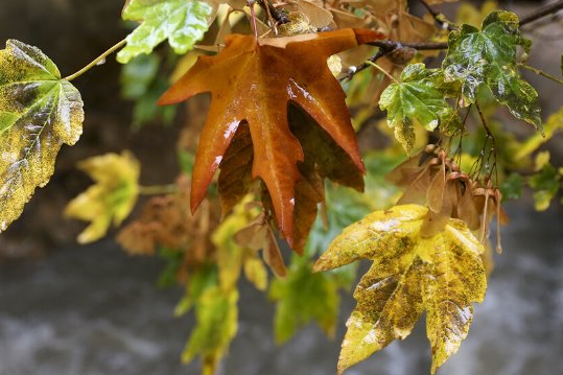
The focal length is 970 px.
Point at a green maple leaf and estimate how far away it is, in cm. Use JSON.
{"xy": [492, 64], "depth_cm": 41.1}
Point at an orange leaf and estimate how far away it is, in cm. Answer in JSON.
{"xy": [265, 107], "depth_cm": 40.0}
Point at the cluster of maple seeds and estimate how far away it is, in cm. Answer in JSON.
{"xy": [450, 193], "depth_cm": 42.3}
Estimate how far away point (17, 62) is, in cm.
40.9
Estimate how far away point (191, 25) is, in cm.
38.1
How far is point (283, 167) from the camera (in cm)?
39.8
